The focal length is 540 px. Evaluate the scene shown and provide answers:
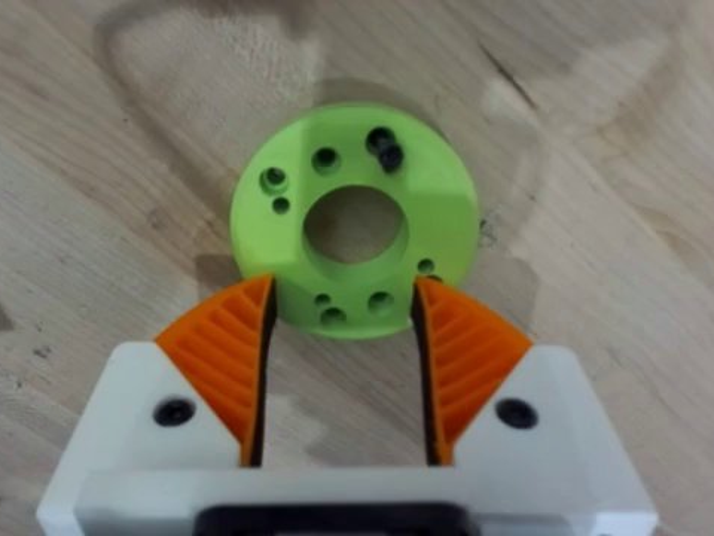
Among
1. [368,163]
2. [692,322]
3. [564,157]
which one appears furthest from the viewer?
[692,322]

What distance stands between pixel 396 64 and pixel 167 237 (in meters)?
0.108

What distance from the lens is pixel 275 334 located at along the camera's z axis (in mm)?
230

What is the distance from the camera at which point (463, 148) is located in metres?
0.202

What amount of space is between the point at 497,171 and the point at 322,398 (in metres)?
0.124

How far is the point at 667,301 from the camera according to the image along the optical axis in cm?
23.5

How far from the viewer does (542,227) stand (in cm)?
21.7

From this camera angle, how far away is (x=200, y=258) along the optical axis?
0.702 ft

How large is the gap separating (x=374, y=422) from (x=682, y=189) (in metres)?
0.159

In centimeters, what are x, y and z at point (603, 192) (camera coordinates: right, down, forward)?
(9.4, -2.9, 21.3)

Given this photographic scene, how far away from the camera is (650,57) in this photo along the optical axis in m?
0.192

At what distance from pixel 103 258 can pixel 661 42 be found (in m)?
0.219

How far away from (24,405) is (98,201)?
0.109 metres

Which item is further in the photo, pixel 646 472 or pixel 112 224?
pixel 646 472

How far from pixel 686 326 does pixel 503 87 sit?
0.135 meters

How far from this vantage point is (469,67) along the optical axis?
7.48 inches

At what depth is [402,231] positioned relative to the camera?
0.203 meters

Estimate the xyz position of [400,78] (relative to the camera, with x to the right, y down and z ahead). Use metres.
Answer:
(0.015, -0.066, 0.190)

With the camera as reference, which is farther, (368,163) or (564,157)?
(564,157)

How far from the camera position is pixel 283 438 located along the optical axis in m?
0.255

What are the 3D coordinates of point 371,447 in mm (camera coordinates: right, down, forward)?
(6, 85, 260)

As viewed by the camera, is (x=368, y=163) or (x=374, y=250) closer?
(x=368, y=163)

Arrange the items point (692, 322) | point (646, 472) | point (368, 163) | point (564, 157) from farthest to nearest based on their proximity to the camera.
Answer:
point (646, 472)
point (692, 322)
point (564, 157)
point (368, 163)
